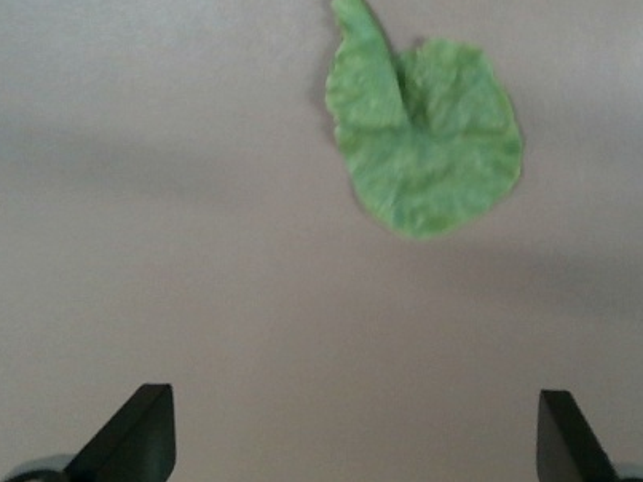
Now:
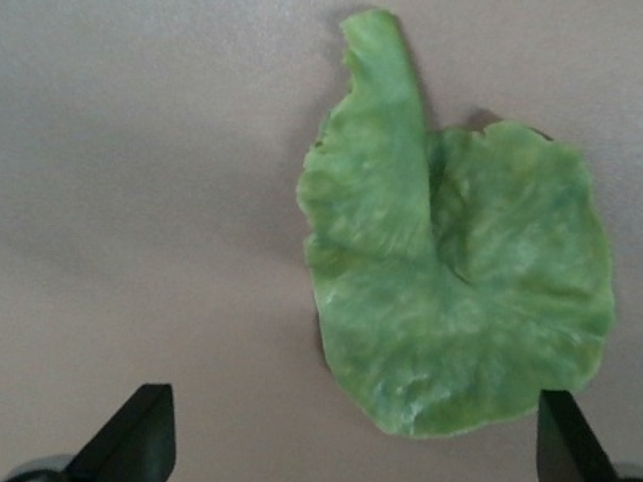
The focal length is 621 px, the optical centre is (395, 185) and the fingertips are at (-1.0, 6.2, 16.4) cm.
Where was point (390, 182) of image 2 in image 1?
[375, 85]
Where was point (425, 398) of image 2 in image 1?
[423, 213]
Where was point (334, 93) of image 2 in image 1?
[334, 44]
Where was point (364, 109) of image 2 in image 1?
[353, 47]
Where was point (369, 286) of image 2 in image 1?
[376, 153]
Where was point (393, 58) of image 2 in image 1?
[363, 16]
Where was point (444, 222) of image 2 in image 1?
[412, 106]
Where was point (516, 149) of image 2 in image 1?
[441, 52]
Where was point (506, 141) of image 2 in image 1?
[435, 49]
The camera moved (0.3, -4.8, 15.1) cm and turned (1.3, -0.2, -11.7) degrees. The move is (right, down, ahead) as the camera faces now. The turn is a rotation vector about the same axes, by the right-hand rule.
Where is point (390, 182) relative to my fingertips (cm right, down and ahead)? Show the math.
Match in image 1: (375, 85)
Lens distortion: small
With the camera's turn undone = (375, 85) rotated by (-1.3, 0.2, 11.7) degrees = (396, 98)
Disparity in y = 98 - 182 = -84 px
Pixels from centre = 98 - 185 = -87 px
Depth = (focal length * move down - pixels from centre * move ahead) / disparity = (621 * (-4.8) - (-87) * 15.1) / (-84) = (-2980.8 - (-1313.7)) / (-84) = -1667.1 / (-84) = 19.8 cm
Right of the camera = (x - centre x) * depth / focal length = (390 - 395) * 19.8 / 621 = -0.2 cm
Down from the camera = (y - centre y) * depth / focal length = (182 - 185) * 19.8 / 621 = -0.1 cm
From the fingertips = (right, down, depth) - fingertips = (-0.2, -0.1, 19.8) - (-1.0, 6.2, 16.4) = (0.8, -6.3, 3.4) cm
Between the fingers? no
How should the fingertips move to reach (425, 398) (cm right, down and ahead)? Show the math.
Match in image 1: (423, 213)
Lens distortion: small
With the camera's turn undone = (423, 213) rotated by (-1.3, 0.2, 11.7) degrees = (417, 232)
Disparity in y = 232 - 398 = -166 px
Pixels from centre = 232 - 185 = 47 px
Depth = (focal length * move down - pixels from centre * move ahead) / disparity = (621 * (-4.8) - 47 * 15.1) / (-166) = (-2980.8 - 709.7) / (-166) = -3690.5 / (-166) = 22.2 cm
Right of the camera = (x - centre x) * depth / focal length = (425 - 395) * 22.2 / 621 = 1.1 cm
Down from the camera = (y - centre y) * depth / focal length = (398 - 185) * 22.2 / 621 = 7.6 cm
From the fingertips = (right, down, depth) - fingertips = (1.1, 7.6, 22.2) - (-1.0, 6.2, 16.4) = (2.1, 1.4, 5.8) cm
Between the fingers? no
